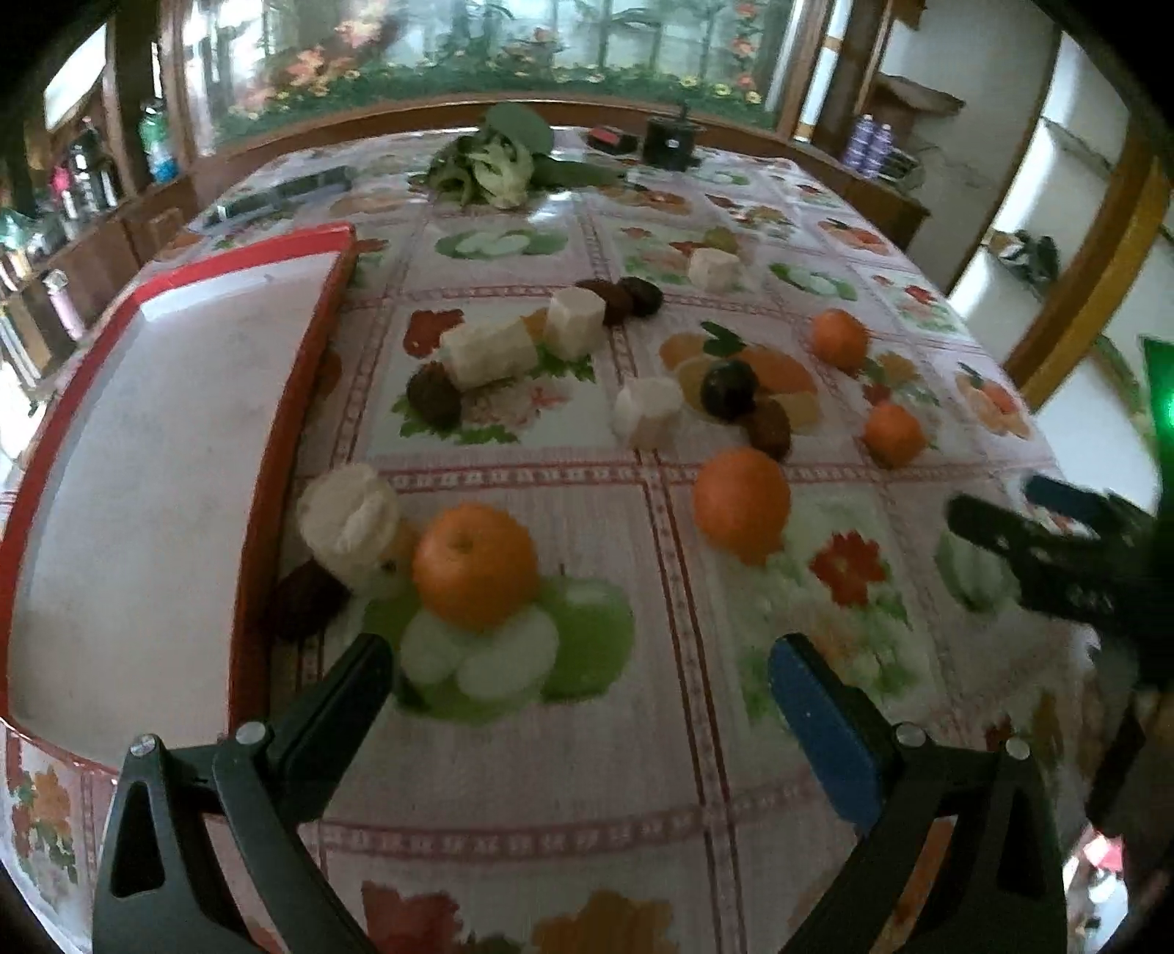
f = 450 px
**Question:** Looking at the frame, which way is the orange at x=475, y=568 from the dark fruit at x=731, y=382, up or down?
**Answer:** down

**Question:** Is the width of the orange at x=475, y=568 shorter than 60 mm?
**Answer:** yes

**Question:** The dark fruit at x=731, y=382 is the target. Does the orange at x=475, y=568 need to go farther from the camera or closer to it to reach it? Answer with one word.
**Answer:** farther

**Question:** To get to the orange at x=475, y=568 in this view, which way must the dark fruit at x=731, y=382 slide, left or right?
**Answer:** left

